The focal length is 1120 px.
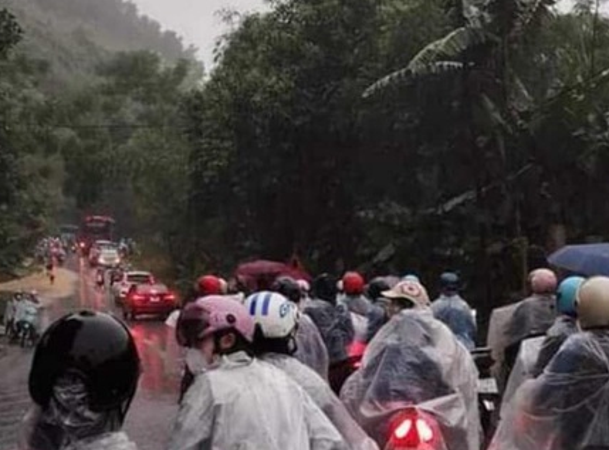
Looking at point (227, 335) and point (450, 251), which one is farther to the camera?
point (450, 251)

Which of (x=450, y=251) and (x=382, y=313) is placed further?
(x=450, y=251)

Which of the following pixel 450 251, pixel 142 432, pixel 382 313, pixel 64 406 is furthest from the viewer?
pixel 450 251

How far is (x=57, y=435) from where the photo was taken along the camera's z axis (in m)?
2.30

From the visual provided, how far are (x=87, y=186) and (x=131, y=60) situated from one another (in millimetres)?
9924

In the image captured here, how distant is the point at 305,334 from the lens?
736 cm

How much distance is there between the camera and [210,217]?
33.2 m

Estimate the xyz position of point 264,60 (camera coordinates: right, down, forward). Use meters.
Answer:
(-0.97, -3.98, 27.27)

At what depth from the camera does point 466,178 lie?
857 inches

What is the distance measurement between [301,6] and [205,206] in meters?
7.15

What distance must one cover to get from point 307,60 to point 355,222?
12.9ft

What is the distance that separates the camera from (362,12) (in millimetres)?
25969

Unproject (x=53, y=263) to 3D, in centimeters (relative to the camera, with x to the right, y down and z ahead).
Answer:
(-1457, 221, 6413)

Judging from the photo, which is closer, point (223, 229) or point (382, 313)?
point (382, 313)

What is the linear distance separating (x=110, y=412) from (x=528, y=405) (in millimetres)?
3276

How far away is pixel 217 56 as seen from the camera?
108 feet

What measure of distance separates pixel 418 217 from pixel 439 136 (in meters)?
1.87

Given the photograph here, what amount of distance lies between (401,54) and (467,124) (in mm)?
4290

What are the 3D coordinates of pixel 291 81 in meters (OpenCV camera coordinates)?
(-0.31, -3.34, 26.29)

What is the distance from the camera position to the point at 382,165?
2457 cm

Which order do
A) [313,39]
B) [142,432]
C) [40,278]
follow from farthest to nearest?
[40,278], [313,39], [142,432]

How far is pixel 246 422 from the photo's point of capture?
3544 millimetres

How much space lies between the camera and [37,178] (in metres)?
38.2
